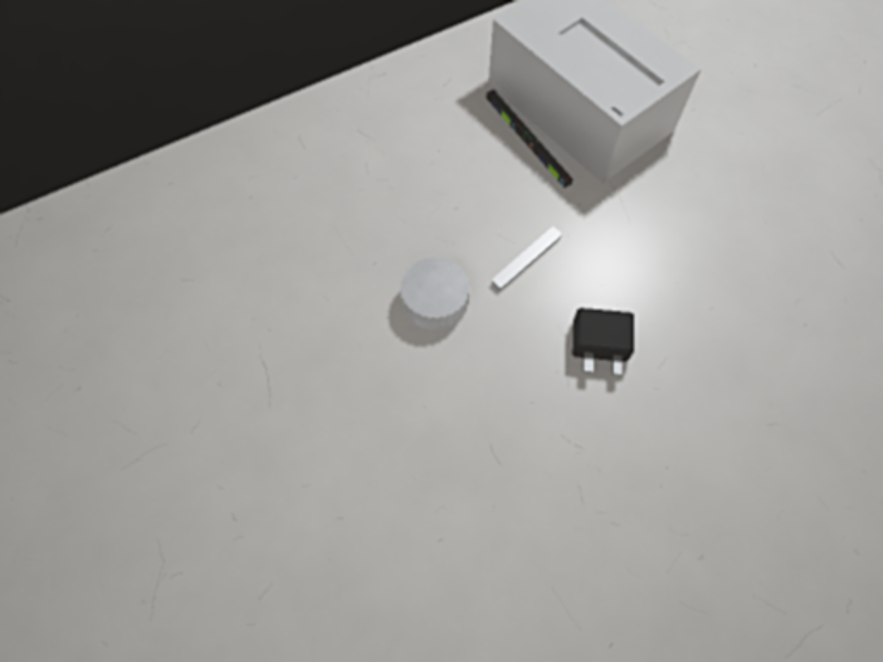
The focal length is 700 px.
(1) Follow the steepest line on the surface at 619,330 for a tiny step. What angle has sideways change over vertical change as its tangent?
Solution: 90 degrees
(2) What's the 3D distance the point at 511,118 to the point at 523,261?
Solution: 0.154 m
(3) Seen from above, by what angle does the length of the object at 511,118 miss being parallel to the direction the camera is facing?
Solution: 32 degrees
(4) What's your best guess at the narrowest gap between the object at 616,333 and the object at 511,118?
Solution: 0.130 m
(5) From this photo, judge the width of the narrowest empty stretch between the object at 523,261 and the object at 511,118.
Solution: 0.047 m
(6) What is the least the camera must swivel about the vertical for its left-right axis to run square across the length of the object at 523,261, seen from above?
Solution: 46 degrees
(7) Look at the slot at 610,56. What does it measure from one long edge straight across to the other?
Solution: 0.030 m
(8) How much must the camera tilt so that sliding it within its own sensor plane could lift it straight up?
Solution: 65 degrees
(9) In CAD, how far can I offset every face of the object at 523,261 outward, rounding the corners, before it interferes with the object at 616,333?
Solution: 0.060 m
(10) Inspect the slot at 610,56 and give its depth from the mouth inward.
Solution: 0.005 m
